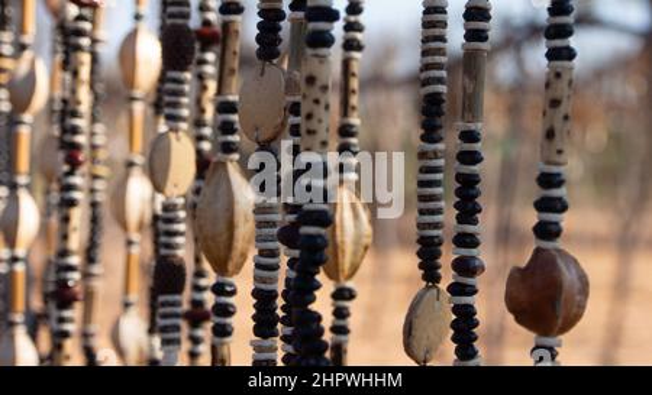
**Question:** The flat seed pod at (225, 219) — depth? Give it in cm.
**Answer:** 41.4

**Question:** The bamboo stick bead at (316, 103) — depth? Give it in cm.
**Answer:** 37.7

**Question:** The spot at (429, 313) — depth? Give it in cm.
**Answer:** 40.9

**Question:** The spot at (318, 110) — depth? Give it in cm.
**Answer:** 37.6

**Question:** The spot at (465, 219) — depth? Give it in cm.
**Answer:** 39.3

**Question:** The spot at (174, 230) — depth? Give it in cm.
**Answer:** 48.7

